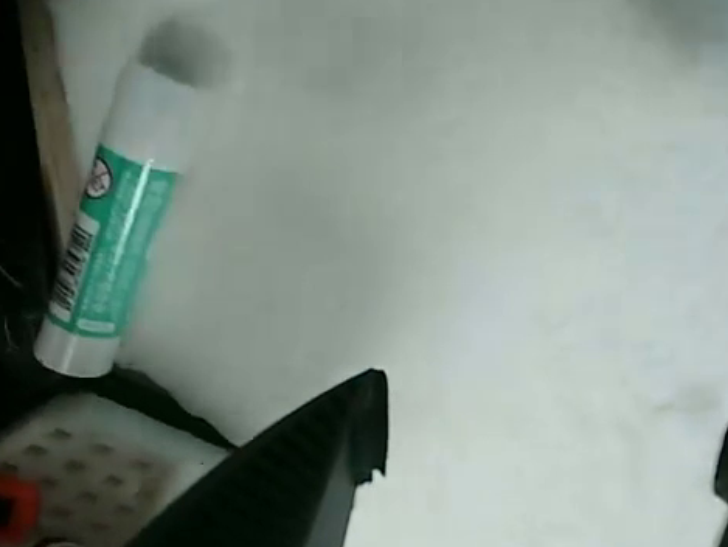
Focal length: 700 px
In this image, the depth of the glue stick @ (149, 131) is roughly 16.2cm.
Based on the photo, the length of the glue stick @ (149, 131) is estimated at 9.3cm.
